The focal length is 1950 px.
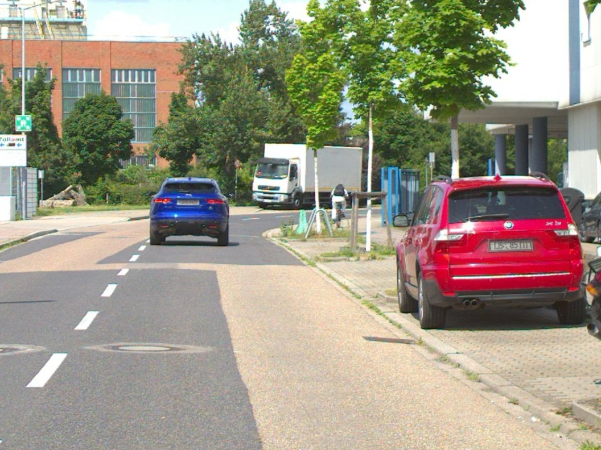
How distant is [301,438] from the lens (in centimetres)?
1209

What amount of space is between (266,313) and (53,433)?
40.1 feet

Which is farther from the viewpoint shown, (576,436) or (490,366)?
(490,366)

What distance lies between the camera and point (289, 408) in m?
13.9

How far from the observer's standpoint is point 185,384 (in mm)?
15350

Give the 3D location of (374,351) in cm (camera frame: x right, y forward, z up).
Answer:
(73, 1931, -124)

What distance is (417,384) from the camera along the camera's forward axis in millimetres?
16001

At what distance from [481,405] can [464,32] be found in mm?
11710

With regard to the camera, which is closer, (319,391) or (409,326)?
(319,391)

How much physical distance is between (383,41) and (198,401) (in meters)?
26.0

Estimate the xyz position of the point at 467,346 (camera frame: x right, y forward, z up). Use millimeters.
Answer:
(1698, 19961, -1231)

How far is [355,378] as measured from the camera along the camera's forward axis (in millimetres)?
16403

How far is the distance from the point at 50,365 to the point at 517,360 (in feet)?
14.6

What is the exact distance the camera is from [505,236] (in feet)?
67.6

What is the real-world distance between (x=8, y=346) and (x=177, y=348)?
170 centimetres

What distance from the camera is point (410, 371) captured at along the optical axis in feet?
56.7

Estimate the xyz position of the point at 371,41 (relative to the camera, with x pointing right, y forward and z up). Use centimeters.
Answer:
(144, 3969, 371)

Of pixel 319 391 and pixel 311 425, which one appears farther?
pixel 319 391

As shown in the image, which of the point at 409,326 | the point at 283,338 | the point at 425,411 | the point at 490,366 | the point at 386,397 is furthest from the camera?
the point at 409,326

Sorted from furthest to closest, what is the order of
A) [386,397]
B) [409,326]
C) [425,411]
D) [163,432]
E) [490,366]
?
[409,326]
[490,366]
[386,397]
[425,411]
[163,432]

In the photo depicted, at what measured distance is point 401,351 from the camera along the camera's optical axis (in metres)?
19.5

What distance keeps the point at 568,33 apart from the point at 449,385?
169ft

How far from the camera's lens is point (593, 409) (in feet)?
45.3
